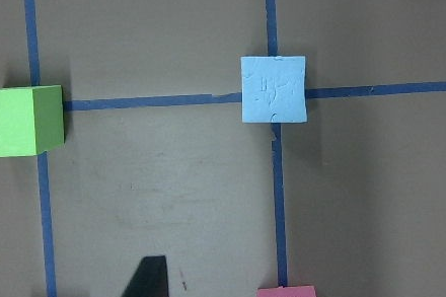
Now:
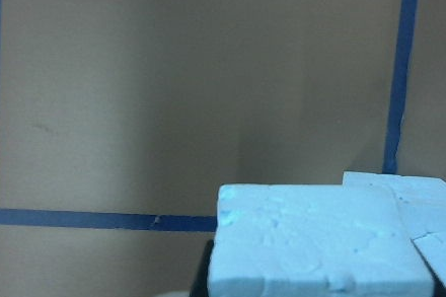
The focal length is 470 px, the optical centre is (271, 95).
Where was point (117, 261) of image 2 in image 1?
[349, 112]
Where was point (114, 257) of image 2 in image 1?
[347, 110]
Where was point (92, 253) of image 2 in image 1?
[335, 109]
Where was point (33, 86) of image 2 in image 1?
[295, 16]
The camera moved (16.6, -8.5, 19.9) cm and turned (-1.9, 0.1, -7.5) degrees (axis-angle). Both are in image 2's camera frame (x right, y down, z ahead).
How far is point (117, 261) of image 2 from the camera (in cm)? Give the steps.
In image 1: (349, 112)
Lens distortion: small
With the camera's turn undone = (349, 112) rotated by (1.9, -0.1, 7.5) degrees = (346, 106)
Shift in x = 346 - 117 = 229 px
Pixels from centre = 346 - 271 = 75 px
Depth = (focal length · move right - pixels from centre · move ahead) / shift = (470 · 16.6 - 75 · 19.9) / 229 = (7802 - 1492.5) / 229 = 6309.5 / 229 = 27.6 cm
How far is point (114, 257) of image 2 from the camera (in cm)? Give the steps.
In image 1: (347, 110)
Lens distortion: small
With the camera's turn undone = (347, 110) rotated by (1.9, -0.1, 7.5) degrees = (345, 104)
Shift in x = 345 - 114 = 231 px
Pixels from centre = 345 - 271 = 74 px
Depth = (focal length · move right - pixels from centre · move ahead) / shift = (470 · 16.6 - 74 · 19.9) / 231 = (7802 - 1472.6) / 231 = 6329.4 / 231 = 27.4 cm
